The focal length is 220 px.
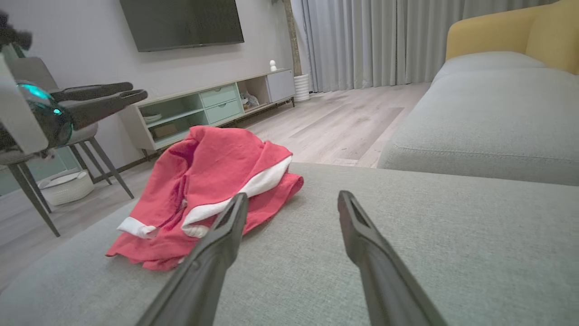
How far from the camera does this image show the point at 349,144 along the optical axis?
1494 millimetres

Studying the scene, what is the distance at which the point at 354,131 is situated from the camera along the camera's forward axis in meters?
1.714

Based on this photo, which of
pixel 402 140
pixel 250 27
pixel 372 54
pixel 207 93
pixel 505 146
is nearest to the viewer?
pixel 505 146

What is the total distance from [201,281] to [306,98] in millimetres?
3482

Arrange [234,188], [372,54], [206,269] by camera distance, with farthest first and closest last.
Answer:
[372,54] > [234,188] > [206,269]

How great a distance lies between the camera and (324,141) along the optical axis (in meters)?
1.639

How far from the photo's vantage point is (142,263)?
26.4cm

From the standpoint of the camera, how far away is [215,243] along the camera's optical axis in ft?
0.247

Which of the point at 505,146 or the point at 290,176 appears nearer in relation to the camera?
the point at 290,176

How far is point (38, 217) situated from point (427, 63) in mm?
4138

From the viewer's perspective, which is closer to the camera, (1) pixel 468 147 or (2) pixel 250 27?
(1) pixel 468 147

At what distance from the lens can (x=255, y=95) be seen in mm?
2738

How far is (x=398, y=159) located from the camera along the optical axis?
1.766 feet

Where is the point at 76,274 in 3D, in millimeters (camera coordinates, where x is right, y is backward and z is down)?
(-278, -279, 121)

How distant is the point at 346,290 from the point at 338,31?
153.63 inches

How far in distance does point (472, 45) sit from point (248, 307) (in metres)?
2.874

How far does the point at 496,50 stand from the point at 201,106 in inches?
105.20

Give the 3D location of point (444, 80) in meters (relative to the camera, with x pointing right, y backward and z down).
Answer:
(0.752, -1.060, -0.488)

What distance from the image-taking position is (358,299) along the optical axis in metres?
0.171

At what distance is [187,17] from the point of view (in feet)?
6.633

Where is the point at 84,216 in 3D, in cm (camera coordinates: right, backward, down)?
(-122.9, -129.9, 21.0)

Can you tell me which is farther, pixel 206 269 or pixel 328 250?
pixel 328 250
